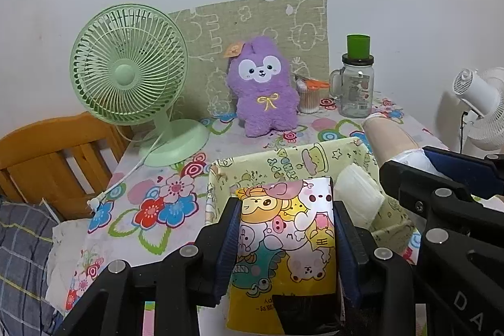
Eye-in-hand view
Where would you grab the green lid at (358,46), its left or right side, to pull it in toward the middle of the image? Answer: left
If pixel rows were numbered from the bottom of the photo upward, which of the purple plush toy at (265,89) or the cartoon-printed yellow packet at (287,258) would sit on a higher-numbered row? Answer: the purple plush toy
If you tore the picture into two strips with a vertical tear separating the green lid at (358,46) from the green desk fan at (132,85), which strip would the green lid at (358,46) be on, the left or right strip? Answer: right
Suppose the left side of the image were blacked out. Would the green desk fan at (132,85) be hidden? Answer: yes
